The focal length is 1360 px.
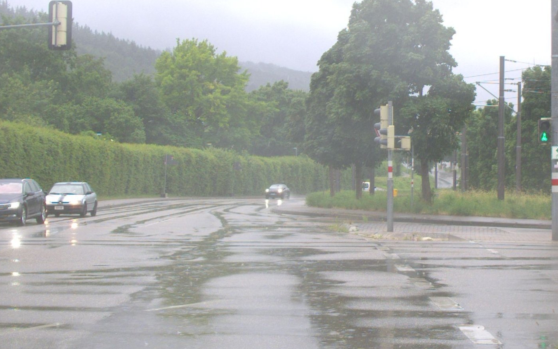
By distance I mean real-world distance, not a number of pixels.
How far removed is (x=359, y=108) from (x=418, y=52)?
10.4 feet

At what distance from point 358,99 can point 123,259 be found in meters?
30.5

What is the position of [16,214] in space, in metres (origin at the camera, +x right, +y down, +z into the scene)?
(-8.05, 1.23, 41.77)

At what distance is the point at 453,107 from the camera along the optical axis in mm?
51730

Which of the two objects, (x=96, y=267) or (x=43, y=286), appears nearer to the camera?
(x=43, y=286)

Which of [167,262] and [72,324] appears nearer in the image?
[72,324]

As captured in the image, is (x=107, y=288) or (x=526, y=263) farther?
(x=526, y=263)

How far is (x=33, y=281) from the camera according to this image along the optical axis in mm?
18513

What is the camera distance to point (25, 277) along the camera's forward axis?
19.2m

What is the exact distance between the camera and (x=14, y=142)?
62.6m

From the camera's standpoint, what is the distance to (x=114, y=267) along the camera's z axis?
69.5 ft

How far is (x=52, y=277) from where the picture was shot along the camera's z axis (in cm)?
1925

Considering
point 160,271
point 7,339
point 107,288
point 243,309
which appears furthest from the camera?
point 160,271

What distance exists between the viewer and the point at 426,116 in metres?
52.0

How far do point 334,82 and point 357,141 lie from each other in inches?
121

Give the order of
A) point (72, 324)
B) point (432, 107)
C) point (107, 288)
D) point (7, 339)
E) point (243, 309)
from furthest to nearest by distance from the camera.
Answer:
point (432, 107)
point (107, 288)
point (243, 309)
point (72, 324)
point (7, 339)

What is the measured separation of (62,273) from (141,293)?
2.98 meters

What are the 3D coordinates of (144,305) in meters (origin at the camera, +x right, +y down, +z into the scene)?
(-1.53, 1.48, 15.42)

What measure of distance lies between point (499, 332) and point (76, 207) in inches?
1587

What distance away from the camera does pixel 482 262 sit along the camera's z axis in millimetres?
22729

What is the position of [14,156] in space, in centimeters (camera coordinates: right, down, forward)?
(-1217, -85, 6266)

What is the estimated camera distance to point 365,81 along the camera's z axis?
5294cm

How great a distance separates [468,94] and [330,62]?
13115 mm
